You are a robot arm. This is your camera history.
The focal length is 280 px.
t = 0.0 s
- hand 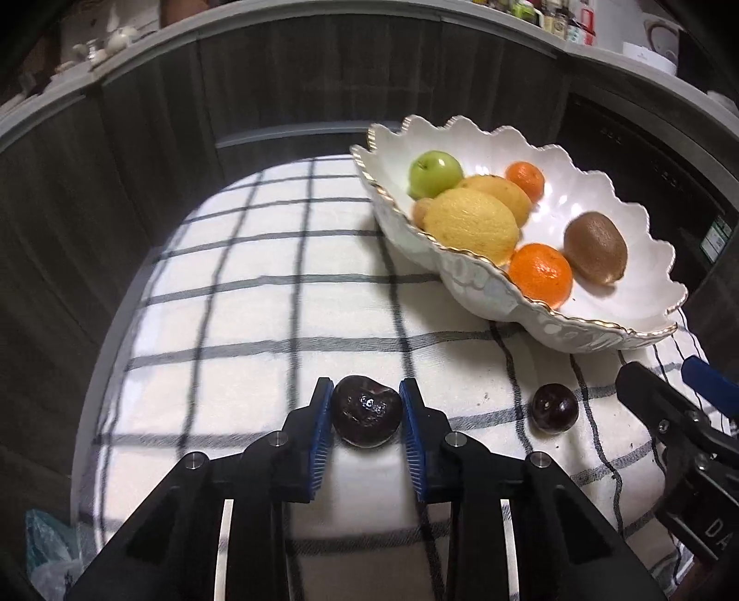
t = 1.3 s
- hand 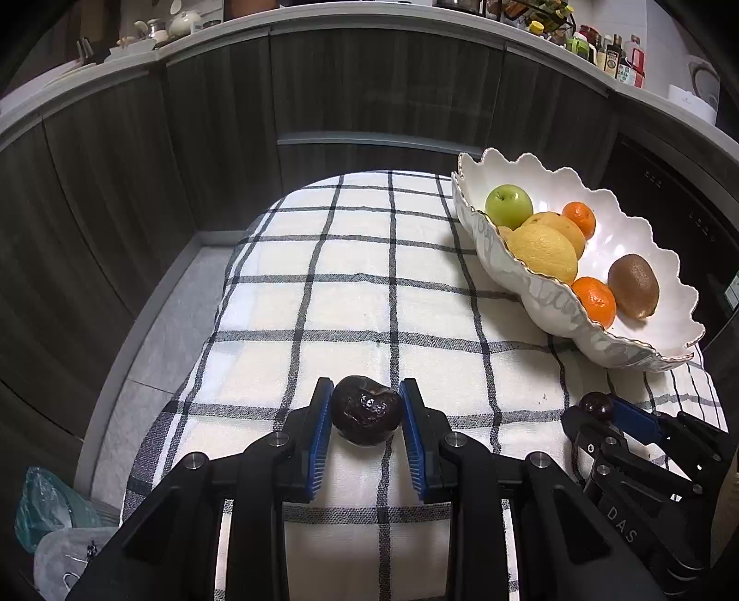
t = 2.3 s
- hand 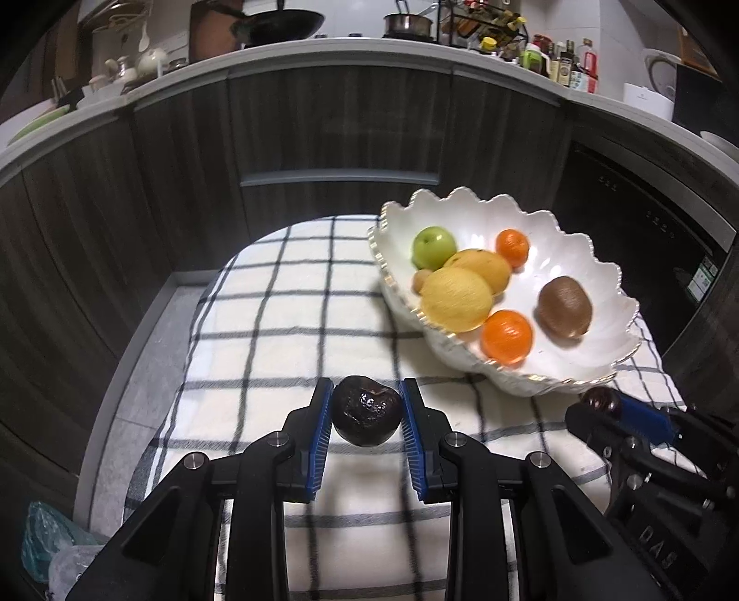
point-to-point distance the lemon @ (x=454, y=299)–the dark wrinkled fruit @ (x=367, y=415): 5.5 inches.
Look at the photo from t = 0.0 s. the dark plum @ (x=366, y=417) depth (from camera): 4.1 inches.
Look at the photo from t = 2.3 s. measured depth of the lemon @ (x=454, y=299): 8.4 inches.
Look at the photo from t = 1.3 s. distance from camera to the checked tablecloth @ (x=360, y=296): 7.9 inches.
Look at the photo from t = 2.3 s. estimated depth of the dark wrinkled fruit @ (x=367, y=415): 4.1 inches.
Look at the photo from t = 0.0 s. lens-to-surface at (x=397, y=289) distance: 7.2 inches.
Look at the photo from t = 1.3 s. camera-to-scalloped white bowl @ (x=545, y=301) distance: 5.4 inches.
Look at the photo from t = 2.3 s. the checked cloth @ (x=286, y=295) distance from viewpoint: 11.1 inches.
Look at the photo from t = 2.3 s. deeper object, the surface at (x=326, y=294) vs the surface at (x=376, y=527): The surface at (x=326, y=294).
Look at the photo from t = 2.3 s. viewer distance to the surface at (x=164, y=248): 34.2 inches.
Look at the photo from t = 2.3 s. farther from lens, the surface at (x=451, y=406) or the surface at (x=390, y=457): The surface at (x=451, y=406).
